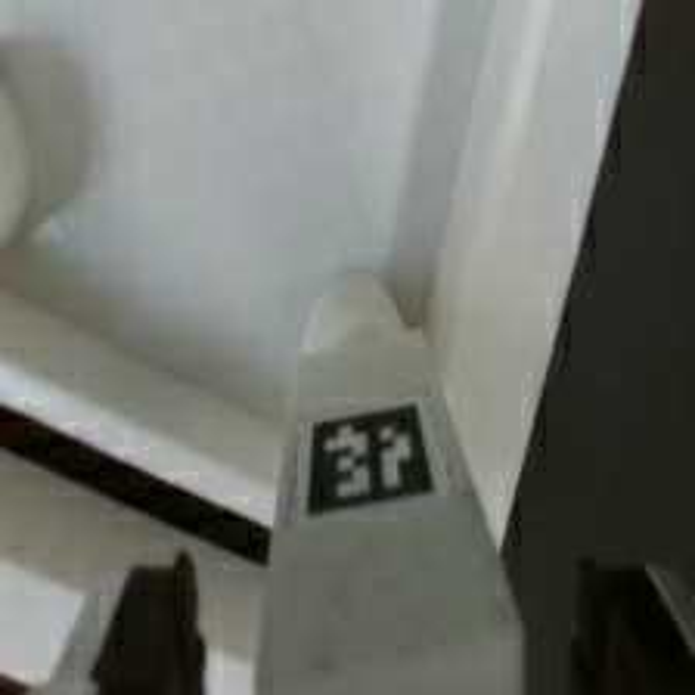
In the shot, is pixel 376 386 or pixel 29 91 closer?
pixel 376 386

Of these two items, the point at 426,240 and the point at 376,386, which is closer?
the point at 376,386

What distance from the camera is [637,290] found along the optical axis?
0.163 m

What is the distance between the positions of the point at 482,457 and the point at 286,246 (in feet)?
0.224

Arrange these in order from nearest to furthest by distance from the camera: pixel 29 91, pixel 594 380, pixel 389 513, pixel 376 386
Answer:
pixel 389 513
pixel 376 386
pixel 29 91
pixel 594 380

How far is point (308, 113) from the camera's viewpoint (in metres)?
0.145

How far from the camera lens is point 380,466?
0.275 feet

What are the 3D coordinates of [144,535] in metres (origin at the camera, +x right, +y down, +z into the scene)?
(-0.067, 0.035, 0.158)

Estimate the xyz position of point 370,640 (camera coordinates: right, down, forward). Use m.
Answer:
(0.002, 0.021, 0.062)

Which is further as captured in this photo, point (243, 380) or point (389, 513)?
point (243, 380)

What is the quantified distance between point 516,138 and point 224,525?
11.4 centimetres

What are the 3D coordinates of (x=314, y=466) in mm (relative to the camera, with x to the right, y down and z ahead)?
(-7, 12, 87)

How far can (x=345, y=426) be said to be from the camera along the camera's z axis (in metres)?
0.094

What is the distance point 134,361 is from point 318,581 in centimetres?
10.4

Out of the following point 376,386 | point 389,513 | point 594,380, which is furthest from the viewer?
point 594,380

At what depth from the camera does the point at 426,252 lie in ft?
0.508

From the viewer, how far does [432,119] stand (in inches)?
5.84

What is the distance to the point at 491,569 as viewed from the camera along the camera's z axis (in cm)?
6.5

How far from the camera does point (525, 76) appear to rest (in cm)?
12.1

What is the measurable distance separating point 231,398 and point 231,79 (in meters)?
0.055

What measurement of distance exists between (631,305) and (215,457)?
0.136m

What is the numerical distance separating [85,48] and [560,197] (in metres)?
0.132

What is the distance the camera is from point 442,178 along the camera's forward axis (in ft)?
0.496
